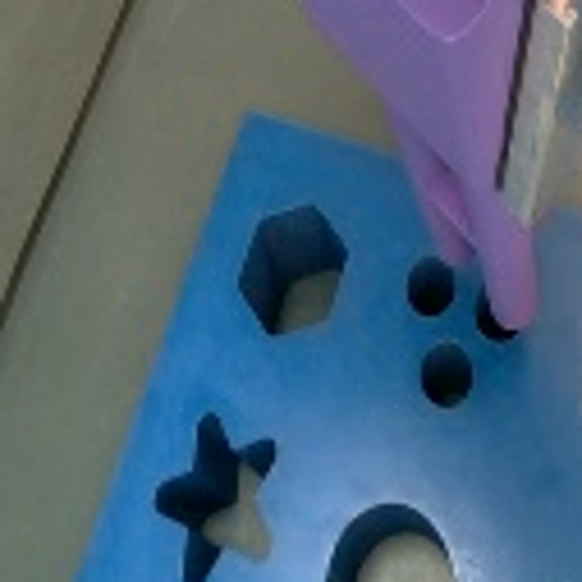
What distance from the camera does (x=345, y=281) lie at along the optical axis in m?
0.277

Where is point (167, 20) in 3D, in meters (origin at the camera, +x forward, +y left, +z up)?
(0.405, 0.069, 0.114)

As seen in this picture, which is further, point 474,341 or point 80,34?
point 80,34

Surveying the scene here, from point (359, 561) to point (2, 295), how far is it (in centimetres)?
20.0

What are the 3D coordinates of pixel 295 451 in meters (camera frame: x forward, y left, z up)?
(0.263, -0.002, -0.043)

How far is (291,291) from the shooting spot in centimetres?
33.3

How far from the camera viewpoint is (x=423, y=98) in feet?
0.427

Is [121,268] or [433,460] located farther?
[121,268]

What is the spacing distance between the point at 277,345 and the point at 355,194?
0.180 feet

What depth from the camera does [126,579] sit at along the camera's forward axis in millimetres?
265

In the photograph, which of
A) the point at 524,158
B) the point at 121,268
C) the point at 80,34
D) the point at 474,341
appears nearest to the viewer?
the point at 524,158

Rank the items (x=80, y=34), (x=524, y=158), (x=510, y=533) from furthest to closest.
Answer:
(x=80, y=34), (x=510, y=533), (x=524, y=158)

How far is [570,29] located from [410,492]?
0.544 feet

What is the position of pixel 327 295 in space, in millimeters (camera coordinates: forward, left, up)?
(327, -17, -1)

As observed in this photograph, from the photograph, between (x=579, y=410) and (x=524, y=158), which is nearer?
(x=524, y=158)

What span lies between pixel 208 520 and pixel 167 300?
0.269 feet

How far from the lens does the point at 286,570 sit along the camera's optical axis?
0.826 ft

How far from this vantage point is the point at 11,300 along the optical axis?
37.5 cm

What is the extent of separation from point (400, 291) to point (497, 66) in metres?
0.155

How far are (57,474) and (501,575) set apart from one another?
0.203 metres

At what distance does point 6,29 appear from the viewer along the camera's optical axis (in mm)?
373

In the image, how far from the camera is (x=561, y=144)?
0.127 m

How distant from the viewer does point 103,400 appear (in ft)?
1.133
